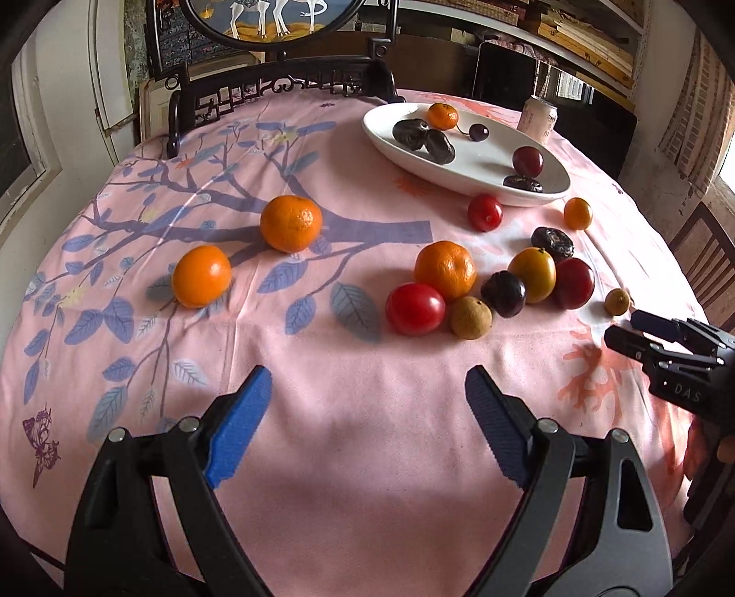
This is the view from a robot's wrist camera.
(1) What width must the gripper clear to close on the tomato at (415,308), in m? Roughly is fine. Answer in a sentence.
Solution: The tomato at (415,308) is approximately 0.03 m in width.
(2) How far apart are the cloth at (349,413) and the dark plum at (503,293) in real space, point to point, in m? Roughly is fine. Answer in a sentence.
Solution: In the real scene, the cloth at (349,413) and the dark plum at (503,293) are separated by 0.11 m, point to point.
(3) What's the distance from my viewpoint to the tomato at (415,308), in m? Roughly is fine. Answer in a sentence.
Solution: The z-distance from the camera to the tomato at (415,308) is 0.14 m.
